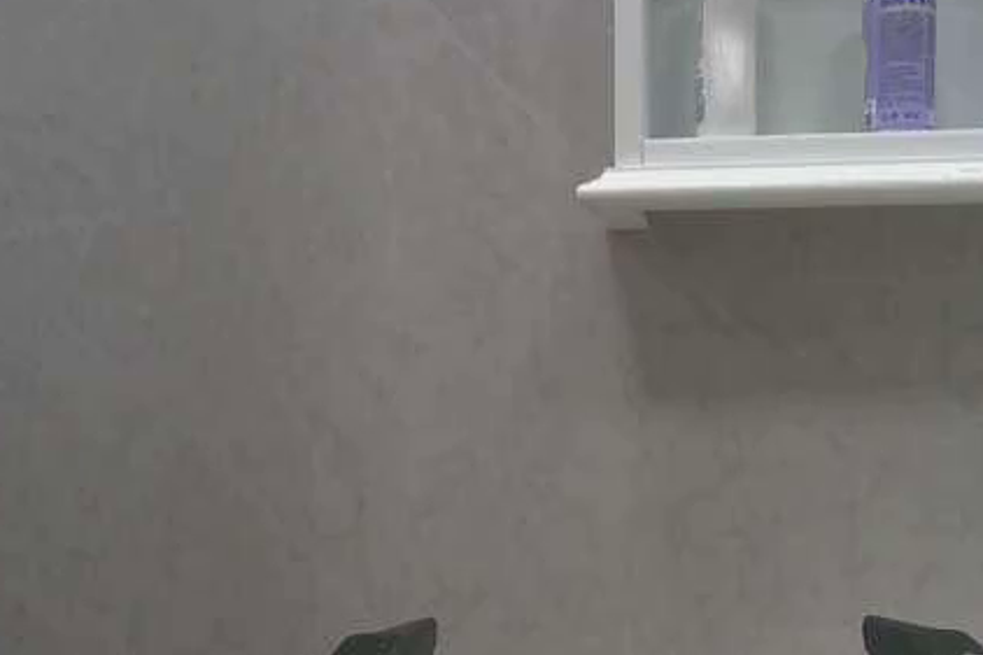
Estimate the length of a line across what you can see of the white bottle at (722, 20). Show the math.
Physical size: about 3.5 cm
Edge pixels: (701, 20), (757, 21)
Apparent size = sqrt((757 - 701)^2 + (21 - 20)^2) = 56 px
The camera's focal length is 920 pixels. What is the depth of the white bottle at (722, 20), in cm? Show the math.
Depth = focal length * physical size / apparent size = 920 * 3.5 / 56 = 57.5 cm
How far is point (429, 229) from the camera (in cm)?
67.5
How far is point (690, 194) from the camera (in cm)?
52.9
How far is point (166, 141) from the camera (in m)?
0.694
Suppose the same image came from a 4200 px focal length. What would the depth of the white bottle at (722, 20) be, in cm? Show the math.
Depth = focal length * physical size / apparent size = 4200 * 3.5 / 56 = 262.5 cm
